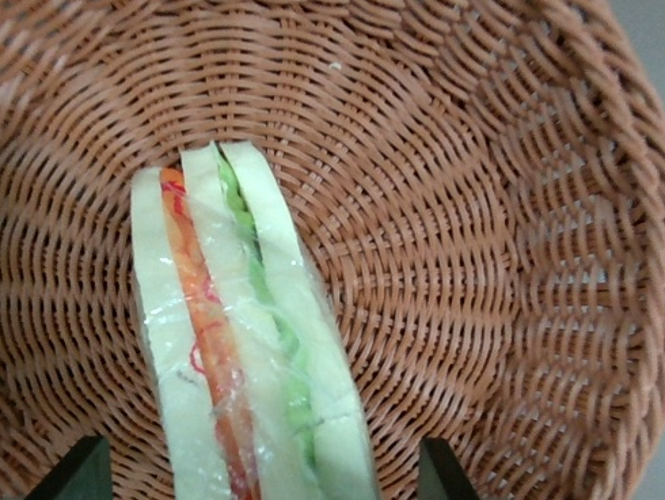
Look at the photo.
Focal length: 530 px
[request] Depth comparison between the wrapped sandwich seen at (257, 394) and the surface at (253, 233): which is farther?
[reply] The surface at (253, 233) is the farther one.
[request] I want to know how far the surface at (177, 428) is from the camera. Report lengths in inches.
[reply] Looks like 5.0 in.
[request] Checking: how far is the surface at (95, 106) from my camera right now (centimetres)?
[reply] Maybe 20.2 cm.
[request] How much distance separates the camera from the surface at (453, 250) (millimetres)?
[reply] It's 209 mm away.
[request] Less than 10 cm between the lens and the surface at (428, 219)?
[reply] no
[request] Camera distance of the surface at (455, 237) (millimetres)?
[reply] Estimated at 209 mm.
